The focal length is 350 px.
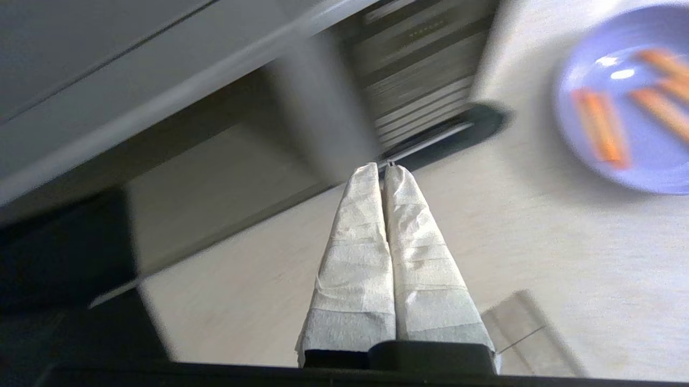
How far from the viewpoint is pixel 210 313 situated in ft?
1.366

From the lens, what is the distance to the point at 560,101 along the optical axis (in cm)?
35.9

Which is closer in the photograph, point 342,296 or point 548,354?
point 342,296

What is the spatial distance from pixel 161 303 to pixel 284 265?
167mm

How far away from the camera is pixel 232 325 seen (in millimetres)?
409

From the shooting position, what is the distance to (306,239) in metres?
0.410

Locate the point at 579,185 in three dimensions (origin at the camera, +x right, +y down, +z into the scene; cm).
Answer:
(24.6, -0.9, 36.4)

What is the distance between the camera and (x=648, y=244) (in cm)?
34.7

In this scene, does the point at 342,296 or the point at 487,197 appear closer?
the point at 342,296

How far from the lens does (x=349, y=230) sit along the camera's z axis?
0.315 ft

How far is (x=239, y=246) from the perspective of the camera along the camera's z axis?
427 millimetres

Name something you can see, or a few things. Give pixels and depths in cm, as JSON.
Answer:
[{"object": "plate", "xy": [630, 112], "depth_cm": 36.7}]

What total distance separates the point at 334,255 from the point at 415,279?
2.1cm

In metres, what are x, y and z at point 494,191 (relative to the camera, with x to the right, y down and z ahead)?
(0.161, -0.003, 0.377)

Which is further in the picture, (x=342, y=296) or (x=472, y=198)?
(x=472, y=198)

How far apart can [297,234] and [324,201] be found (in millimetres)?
51

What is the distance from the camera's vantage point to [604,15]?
0.388 meters

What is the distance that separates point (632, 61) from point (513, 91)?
12.7cm
